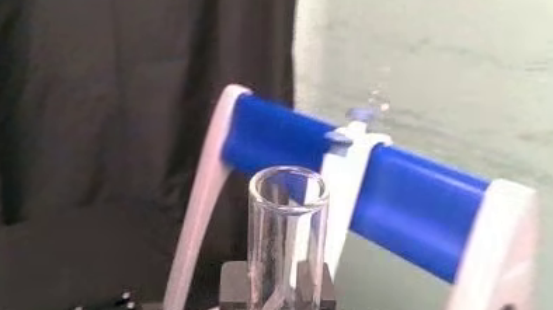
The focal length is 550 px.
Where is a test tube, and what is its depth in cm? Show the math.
Position in the image: (287, 195)
Edge pixels: (249, 277), (322, 280)
Apparent size = sqrt((322 - 249)^2 + (280 - 277)^2) = 73 px
Real size ≈ 1.8 cm
Depth = focal length * real size / apparent size = 550 * 1.8 / 73 = 13.6 cm
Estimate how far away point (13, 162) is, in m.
0.78
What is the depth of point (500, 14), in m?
0.70
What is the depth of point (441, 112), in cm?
79.5
